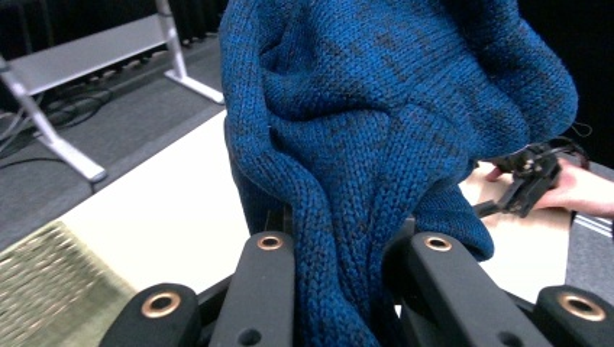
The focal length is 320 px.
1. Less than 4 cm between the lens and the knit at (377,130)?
No
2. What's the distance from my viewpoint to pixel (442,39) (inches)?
About 3.8 in
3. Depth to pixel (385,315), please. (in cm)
About 7.6 cm
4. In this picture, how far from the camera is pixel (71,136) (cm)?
About 156.6 cm
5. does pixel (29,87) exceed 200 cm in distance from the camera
No
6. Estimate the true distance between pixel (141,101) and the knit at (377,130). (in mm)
About 1995 mm
